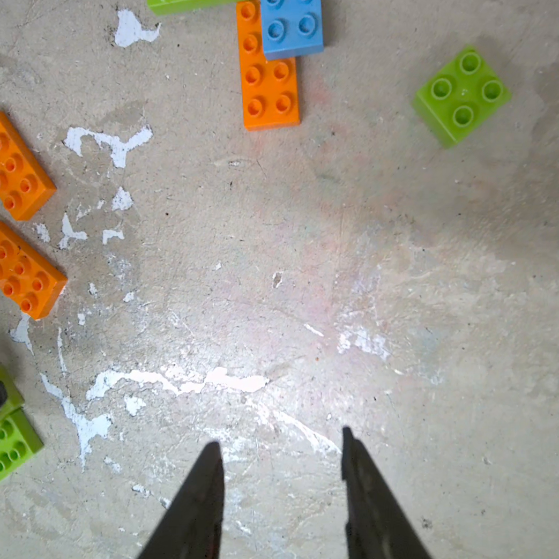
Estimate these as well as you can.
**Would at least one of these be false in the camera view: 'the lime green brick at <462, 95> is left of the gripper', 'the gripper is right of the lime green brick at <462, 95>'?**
Yes

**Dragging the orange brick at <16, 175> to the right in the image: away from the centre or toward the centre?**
Toward the centre

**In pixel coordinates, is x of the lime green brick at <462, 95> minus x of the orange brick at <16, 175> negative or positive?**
Positive

